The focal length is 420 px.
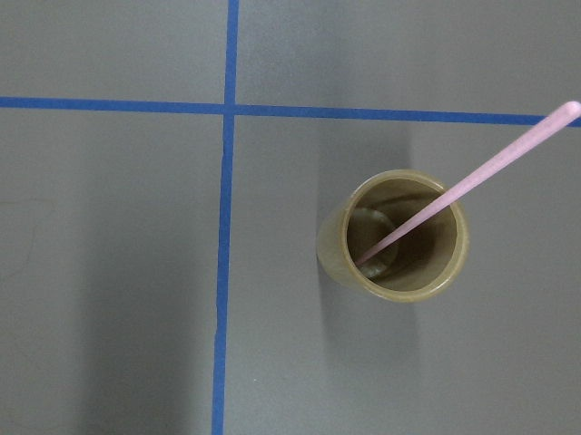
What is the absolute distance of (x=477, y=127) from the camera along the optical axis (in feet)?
1.298

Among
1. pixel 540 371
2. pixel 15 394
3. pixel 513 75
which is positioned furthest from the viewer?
pixel 513 75

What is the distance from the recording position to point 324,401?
364 millimetres

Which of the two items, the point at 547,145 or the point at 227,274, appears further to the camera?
the point at 547,145

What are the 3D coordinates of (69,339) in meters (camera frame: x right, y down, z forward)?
(-0.190, 0.106, 0.358)

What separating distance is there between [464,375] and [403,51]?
30.5 centimetres

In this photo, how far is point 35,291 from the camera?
36.1 cm

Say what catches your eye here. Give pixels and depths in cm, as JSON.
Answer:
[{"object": "glossy round tan cup", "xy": [399, 294], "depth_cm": 25.2}]

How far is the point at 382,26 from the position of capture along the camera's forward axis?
0.403 metres

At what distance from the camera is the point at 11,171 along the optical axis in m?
0.371

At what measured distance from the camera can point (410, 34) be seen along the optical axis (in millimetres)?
404

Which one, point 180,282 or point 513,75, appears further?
point 513,75

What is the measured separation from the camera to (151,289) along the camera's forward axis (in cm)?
36.7

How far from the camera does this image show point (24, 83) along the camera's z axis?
0.380 m

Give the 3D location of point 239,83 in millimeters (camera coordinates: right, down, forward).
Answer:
(-49, -123, 390)

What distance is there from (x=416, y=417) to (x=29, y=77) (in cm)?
46.1

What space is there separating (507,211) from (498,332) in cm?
11.0

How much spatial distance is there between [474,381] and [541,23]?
34.9 centimetres
